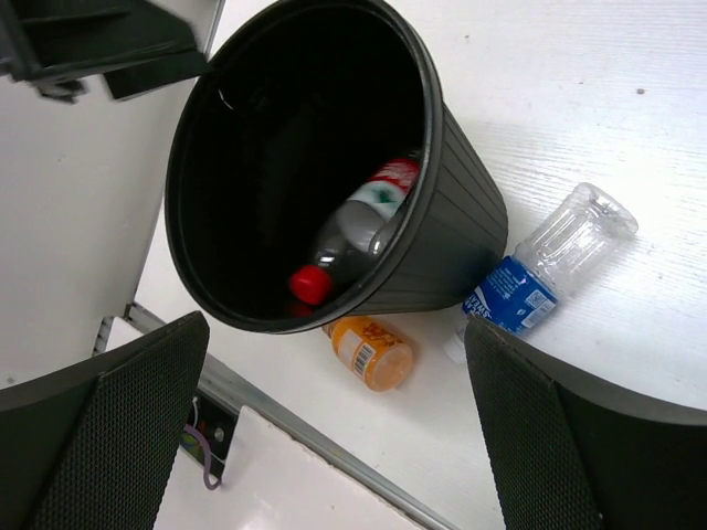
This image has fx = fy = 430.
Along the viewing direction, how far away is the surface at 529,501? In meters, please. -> 0.094 m.
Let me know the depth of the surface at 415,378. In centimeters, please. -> 50.2 cm.
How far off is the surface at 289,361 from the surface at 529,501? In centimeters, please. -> 53.5 cm.
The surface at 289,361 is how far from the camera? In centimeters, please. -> 60.8 cm.
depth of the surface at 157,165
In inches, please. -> 34.5 in.
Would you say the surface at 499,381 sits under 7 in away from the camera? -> Yes.
